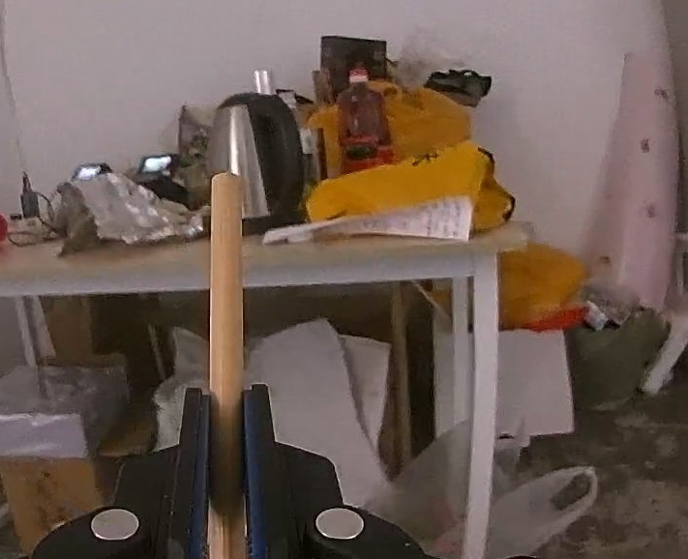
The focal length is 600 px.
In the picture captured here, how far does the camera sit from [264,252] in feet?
2.35

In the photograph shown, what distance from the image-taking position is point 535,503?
0.96 meters

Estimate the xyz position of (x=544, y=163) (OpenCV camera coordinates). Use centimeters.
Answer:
(68.8, -38.0, 191.6)

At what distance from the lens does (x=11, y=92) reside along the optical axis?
6.762 feet

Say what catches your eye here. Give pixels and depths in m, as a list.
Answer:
- wooden chopstick (224, 325): 0.128 m

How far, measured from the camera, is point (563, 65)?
1.83 m

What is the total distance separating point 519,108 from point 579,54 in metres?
0.30

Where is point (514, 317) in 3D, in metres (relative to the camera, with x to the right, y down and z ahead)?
(0.495, 0.110, 1.673)

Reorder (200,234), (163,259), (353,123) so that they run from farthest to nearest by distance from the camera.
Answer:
(353,123)
(200,234)
(163,259)

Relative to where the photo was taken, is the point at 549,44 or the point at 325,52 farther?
the point at 549,44

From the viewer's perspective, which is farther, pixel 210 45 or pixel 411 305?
pixel 210 45

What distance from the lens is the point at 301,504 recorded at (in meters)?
0.09

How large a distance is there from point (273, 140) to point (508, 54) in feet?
4.27

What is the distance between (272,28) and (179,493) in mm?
2025

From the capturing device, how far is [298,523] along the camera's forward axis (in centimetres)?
8.0

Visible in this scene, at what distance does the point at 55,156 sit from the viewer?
82.09 inches

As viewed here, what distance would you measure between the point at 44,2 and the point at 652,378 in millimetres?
2614

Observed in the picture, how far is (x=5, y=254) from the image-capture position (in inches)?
36.37
